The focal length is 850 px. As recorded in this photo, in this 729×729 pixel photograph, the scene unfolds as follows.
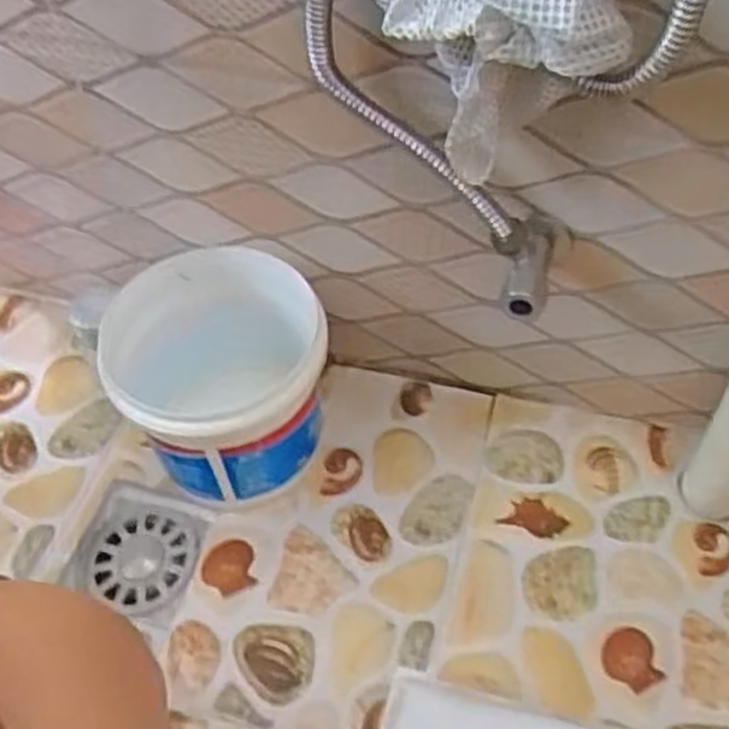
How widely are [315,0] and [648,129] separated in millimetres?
206

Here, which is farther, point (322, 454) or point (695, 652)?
point (322, 454)

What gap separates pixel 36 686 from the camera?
1.020ft

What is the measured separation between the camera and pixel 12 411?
0.75 meters

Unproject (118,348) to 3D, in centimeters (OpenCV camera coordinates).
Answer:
(-18.8, -1.4, 67.7)

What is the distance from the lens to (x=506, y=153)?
52.2cm

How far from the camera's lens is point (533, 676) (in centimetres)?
60.2

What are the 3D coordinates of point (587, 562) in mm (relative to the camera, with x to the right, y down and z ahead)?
(170, 148, 645)

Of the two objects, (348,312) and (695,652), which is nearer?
(695,652)

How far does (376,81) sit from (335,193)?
0.11m

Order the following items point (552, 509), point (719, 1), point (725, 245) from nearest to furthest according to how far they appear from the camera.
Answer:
point (719, 1), point (725, 245), point (552, 509)

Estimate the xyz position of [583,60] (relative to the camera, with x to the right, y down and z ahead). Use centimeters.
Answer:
(10.7, -14.8, 39.4)

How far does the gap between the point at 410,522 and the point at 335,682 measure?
0.13 m

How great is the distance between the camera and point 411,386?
74.6cm

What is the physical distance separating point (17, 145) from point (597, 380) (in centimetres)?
49.3

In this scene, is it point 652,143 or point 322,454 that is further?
point 322,454

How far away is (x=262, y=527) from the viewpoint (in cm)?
68.5

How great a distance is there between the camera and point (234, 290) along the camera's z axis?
2.157ft

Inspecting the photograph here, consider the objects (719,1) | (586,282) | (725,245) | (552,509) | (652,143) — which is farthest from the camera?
(552,509)

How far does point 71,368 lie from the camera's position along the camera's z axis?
775 millimetres

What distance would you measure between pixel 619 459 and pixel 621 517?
5.2cm

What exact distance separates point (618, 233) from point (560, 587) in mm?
266

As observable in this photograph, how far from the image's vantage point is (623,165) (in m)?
0.51
